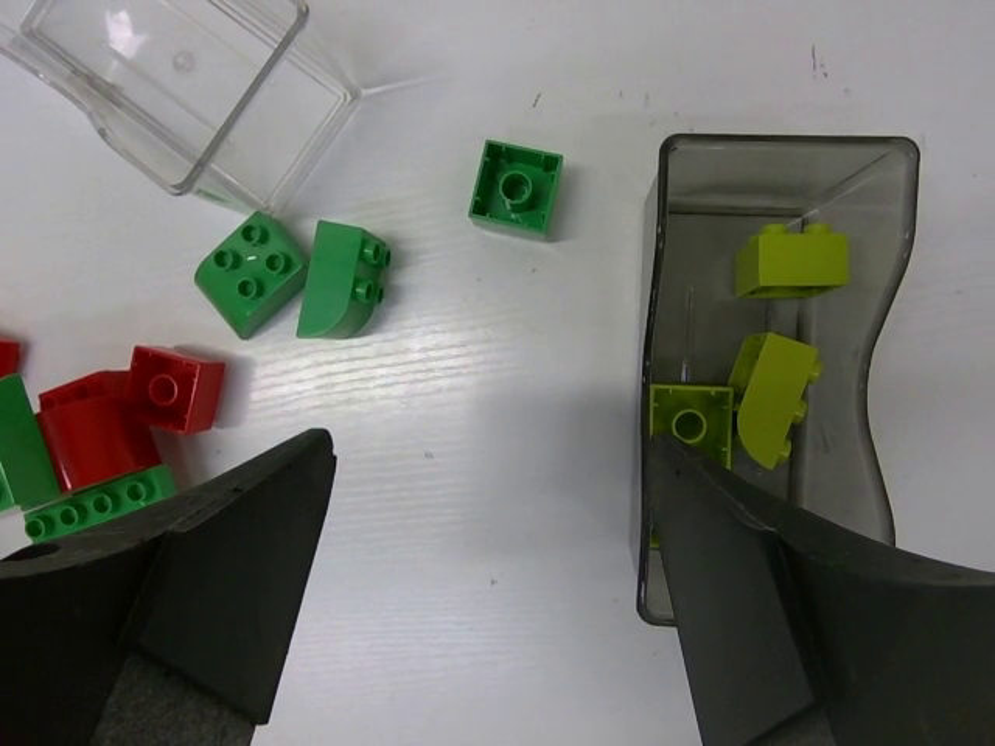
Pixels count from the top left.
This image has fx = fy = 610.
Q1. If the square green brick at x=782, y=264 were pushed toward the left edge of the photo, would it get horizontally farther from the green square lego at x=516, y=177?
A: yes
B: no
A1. B

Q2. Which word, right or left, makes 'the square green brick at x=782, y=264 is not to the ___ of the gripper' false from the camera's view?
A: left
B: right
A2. B

